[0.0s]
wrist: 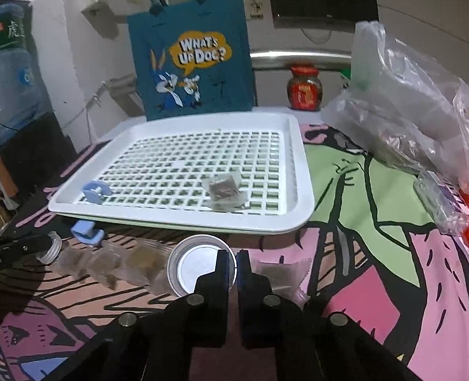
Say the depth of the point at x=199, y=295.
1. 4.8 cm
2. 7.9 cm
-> 2. 7.9 cm
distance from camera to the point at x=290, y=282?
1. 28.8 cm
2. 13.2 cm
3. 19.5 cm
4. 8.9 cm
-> 2. 13.2 cm
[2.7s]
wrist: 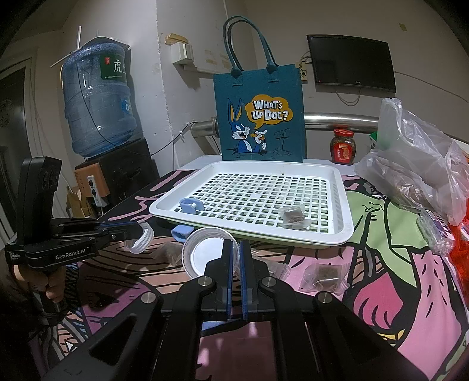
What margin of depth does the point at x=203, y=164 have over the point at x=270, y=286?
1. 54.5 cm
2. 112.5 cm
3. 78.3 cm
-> 1. 54.5 cm
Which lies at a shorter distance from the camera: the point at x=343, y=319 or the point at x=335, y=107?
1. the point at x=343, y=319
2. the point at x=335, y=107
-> 1. the point at x=343, y=319
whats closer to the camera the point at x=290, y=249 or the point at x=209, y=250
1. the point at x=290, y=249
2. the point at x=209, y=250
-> 2. the point at x=209, y=250
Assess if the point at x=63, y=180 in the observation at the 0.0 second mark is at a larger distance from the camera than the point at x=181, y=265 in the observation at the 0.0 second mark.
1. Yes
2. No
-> 1. Yes
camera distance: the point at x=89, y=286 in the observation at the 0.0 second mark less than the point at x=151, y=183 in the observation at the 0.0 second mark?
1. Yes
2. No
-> 1. Yes
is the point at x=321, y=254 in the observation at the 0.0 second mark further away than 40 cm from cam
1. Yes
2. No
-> 2. No
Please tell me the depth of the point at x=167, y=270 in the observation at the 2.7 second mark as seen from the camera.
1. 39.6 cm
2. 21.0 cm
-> 2. 21.0 cm
